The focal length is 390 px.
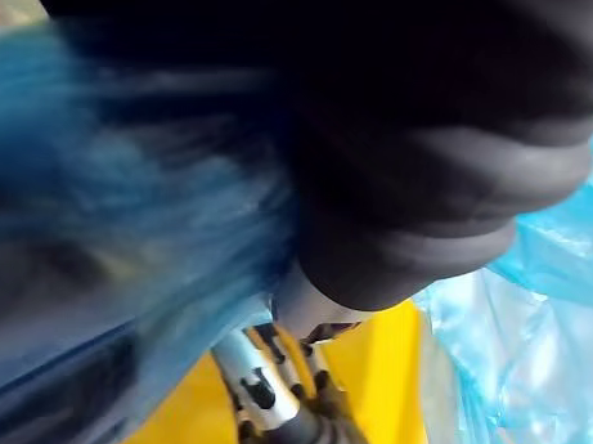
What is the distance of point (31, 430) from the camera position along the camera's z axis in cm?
9.5

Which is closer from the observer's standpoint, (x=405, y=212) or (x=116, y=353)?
(x=405, y=212)

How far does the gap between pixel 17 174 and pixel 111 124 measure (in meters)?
0.022

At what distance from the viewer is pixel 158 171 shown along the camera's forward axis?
0.286 ft

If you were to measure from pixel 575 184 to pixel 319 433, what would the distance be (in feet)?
0.478

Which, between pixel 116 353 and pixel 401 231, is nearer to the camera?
pixel 401 231

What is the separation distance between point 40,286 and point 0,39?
2.05 inches

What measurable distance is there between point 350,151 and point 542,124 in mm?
28

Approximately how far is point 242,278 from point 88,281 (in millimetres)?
34

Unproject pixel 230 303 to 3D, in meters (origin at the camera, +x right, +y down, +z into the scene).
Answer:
(-0.017, 0.021, 0.098)

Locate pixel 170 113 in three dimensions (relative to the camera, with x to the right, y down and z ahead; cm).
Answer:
(-2.6, -2.2, 8.4)

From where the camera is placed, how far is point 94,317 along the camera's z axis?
8.8cm

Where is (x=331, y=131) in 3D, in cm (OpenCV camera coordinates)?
(0.6, -1.6, 7.0)

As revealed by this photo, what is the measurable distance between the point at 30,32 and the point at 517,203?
9.7 cm

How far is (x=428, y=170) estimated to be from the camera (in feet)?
0.198

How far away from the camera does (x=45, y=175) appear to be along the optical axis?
0.086 meters

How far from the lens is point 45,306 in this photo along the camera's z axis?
84 mm

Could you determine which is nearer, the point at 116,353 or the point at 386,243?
the point at 386,243

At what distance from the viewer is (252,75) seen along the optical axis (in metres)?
0.077

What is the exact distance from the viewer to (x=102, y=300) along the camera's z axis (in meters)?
0.088

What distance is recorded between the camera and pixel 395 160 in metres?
0.062
